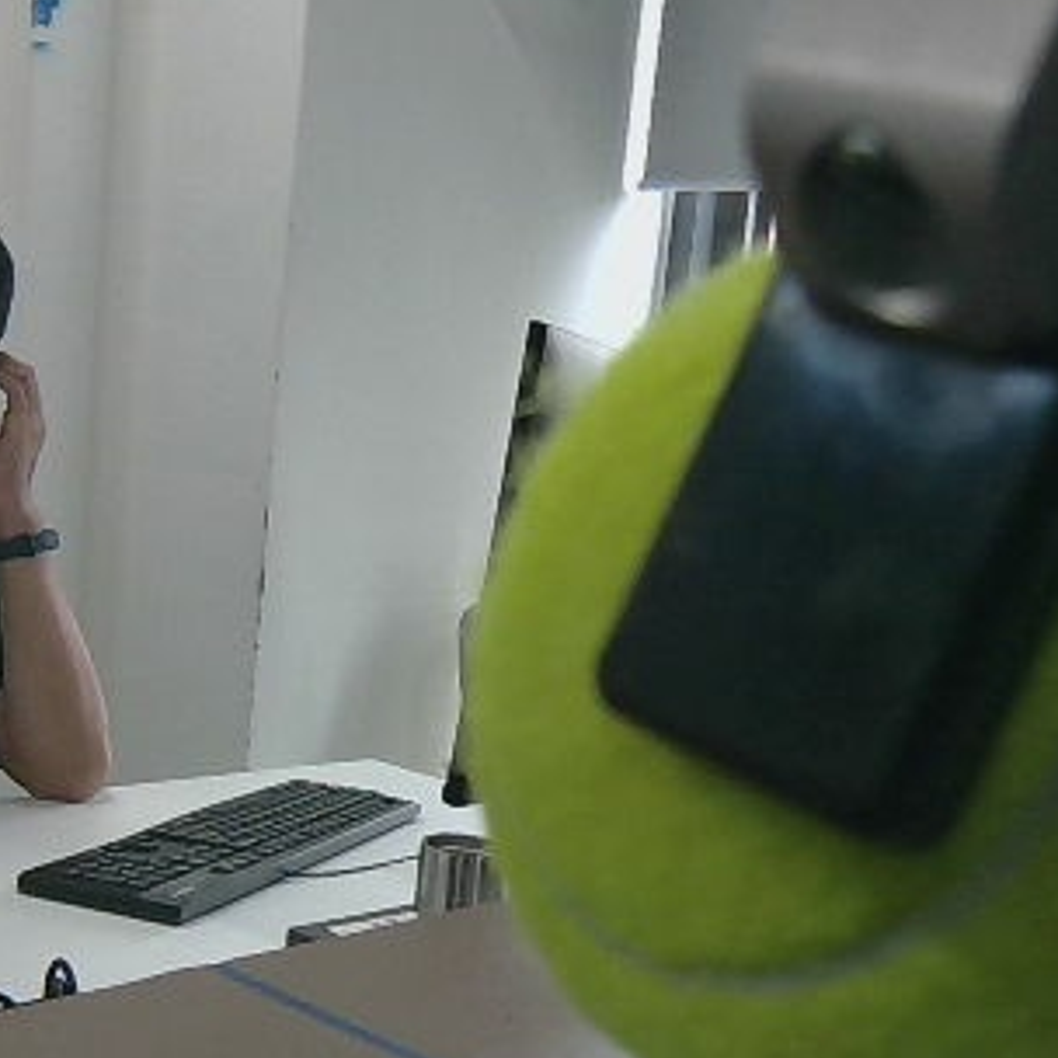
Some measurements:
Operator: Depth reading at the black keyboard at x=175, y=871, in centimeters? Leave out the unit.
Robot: 126.8
